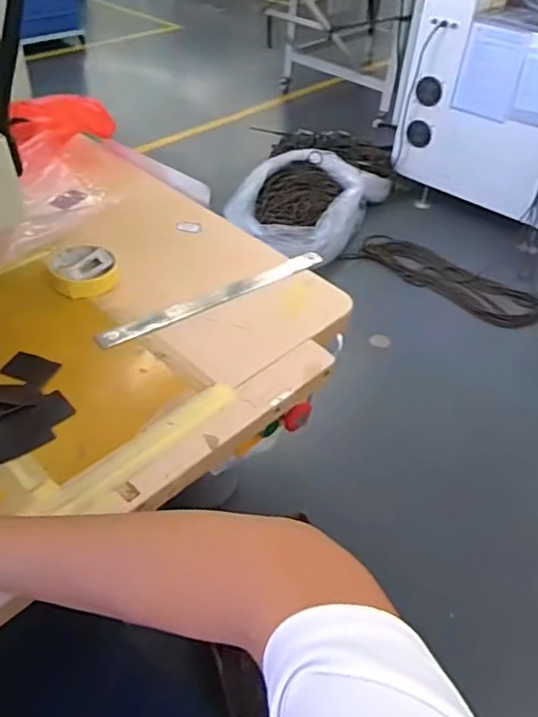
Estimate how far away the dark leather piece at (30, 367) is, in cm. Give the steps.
Opposite edges: (0, 373), (61, 365)
True span ≈ 6.5 cm
Apparent span = √((61 − 0)² + (373 − 365)²) = 62 px
Focal length ≈ 580 px
Distance from the camera = focal length × true span / apparent span = 580 × 6.5 / 62 = 60.8 cm
